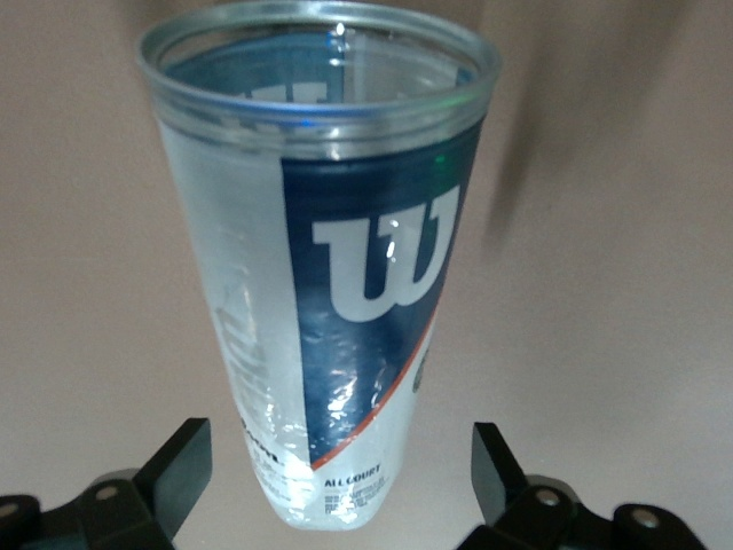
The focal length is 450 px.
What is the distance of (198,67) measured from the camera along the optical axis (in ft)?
0.376

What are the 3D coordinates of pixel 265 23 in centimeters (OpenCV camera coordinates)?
(-2.9, -7.1, 12.2)

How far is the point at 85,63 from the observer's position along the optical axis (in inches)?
5.35

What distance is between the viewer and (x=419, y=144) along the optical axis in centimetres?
7.8

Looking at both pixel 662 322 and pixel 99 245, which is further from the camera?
pixel 662 322

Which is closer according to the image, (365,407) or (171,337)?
(365,407)

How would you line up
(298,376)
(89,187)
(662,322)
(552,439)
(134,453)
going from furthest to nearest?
(134,453) → (552,439) → (662,322) → (89,187) → (298,376)

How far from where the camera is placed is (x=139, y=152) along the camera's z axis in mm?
156

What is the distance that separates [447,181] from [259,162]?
0.037 meters

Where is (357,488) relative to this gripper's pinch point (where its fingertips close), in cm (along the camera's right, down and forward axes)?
(0.6, 1.9, 0.9)

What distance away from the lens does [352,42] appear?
5.03 inches

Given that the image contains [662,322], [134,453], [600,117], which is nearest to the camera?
[600,117]

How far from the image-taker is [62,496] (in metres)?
0.372

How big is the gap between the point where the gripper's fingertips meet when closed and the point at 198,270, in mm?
97

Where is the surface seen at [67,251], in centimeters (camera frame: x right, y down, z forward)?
(-12.9, -1.2, 18.8)

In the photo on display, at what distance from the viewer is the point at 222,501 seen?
0.373m

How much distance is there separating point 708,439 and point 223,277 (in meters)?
0.334

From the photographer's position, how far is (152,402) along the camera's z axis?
0.268m

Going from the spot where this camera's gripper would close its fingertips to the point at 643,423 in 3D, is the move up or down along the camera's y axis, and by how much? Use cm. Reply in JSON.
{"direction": "down", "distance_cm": 2.8}

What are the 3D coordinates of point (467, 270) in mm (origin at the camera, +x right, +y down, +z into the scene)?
(42, -4, 192)

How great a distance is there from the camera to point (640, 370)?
23.9cm

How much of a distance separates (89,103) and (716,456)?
1.346ft

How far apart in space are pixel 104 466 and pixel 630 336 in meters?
0.366

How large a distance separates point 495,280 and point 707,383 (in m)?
0.154

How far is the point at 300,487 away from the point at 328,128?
144mm

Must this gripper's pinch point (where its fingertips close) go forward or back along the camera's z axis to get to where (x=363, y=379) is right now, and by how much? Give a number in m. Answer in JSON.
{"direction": "back", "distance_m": 0.042}

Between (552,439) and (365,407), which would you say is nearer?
(365,407)
